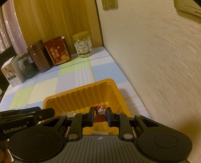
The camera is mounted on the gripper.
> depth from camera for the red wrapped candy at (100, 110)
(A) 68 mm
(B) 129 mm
B
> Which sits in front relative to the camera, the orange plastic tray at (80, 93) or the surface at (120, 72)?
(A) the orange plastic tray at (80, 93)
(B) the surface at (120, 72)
A
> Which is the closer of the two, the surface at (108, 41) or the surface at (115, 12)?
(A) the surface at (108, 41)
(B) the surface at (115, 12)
B
